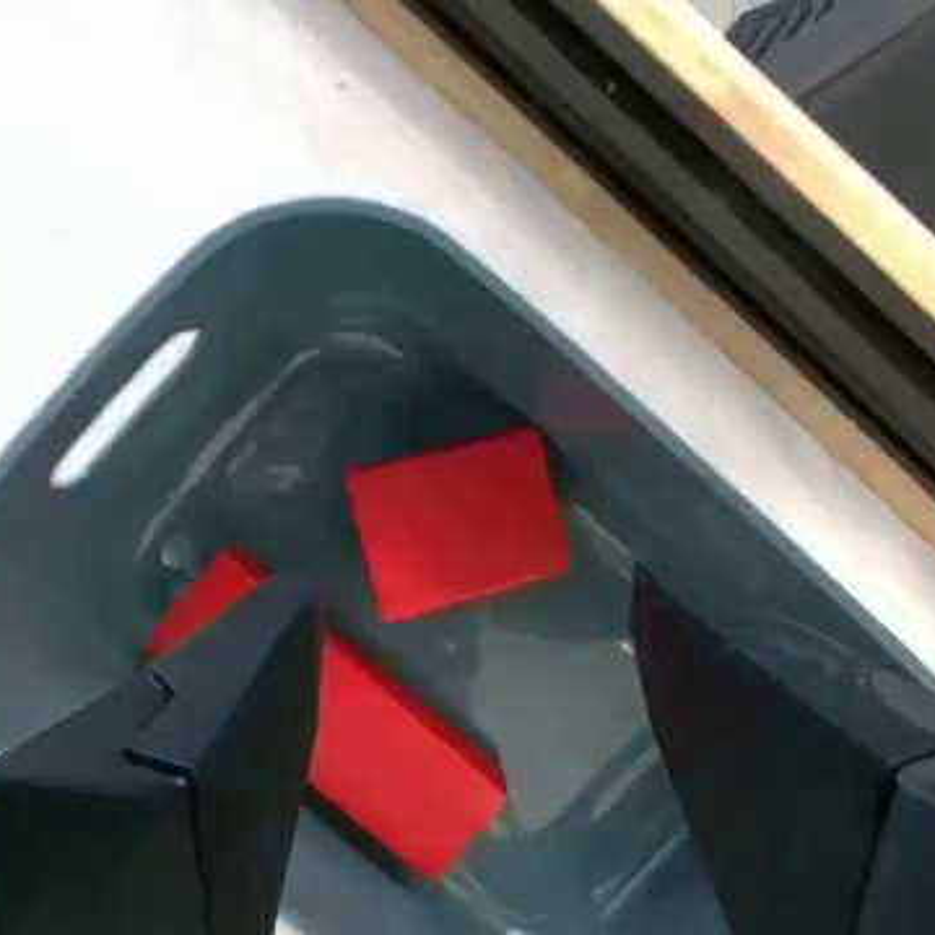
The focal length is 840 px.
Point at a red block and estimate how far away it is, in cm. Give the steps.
Position in the image: (455, 507)
Edges: (363, 547), (555, 500)
Size in pixels = sqrt((555 - 363)^2 + (547 - 500)^2) = 198 px
True size: about 3.8 cm
Distance = focal length * true size / size in pixels = 840 * 3.8 / 198 = 16.1 cm
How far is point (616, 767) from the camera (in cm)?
18.4
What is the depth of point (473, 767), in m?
0.170
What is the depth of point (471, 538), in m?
0.163
